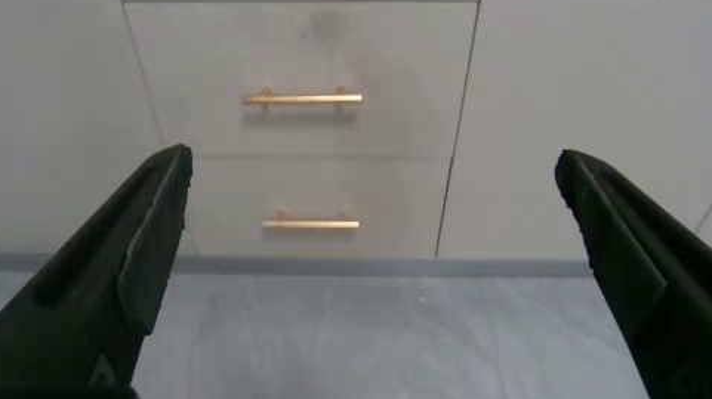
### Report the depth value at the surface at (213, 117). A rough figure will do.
The surface at (213, 117) appears at a camera distance of 64 centimeters.

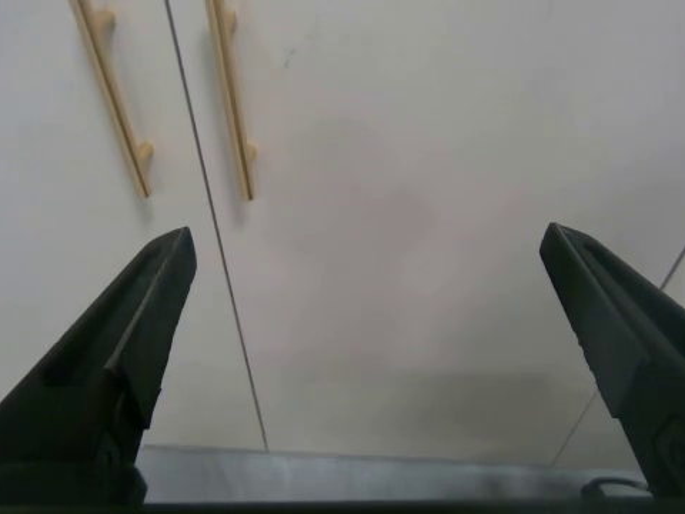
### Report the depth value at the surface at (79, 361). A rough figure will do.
The surface at (79, 361) appears at a camera distance of 8 centimeters.

